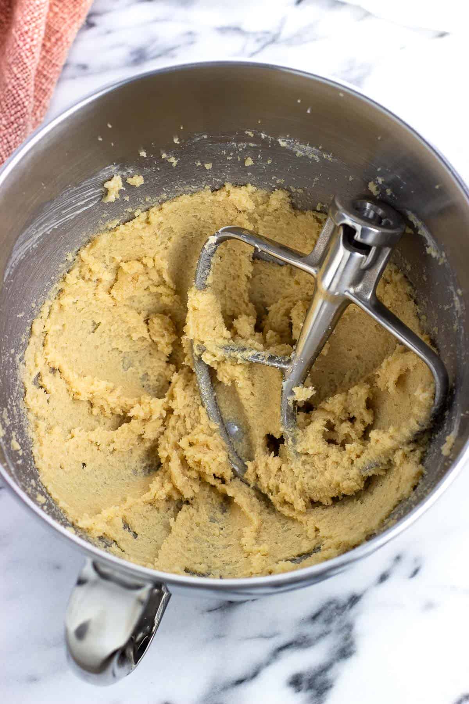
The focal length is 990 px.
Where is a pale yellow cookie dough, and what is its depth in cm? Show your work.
Pixel: (162, 424)
Edges: (44, 306), (407, 494)
Size in pixels = sqrt((407 - 44)^2 + (494 - 306)^2) = 409 px
Real size: about 21.6 cm
Depth = focal length * real size / size in pixels = 990 * 21.6 / 409 = 52.3 cm
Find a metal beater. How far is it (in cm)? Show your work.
Pixel: (335, 289)
Edges: (219, 431), (394, 211)
Size in pixels = sqrt((394 - 219)^2 + (431 - 211)^2) = 281 px
Real size: about 13.4 cm
Depth = focal length * real size / size in pixels = 990 * 13.4 / 281 = 47.2 cm
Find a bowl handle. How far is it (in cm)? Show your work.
Pixel: (110, 623)
Edges: (90, 682), (127, 577)
Size in pixels = sqrt((127 - 90)^2 + (682 - 577)^2) = 111 px
Real size: about 4.6 cm
Depth = focal length * real size / size in pixels = 990 * 4.6 / 111 = 41.0 cm
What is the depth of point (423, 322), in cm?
49.1
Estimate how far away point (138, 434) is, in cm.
53.5
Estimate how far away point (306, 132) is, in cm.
49.1
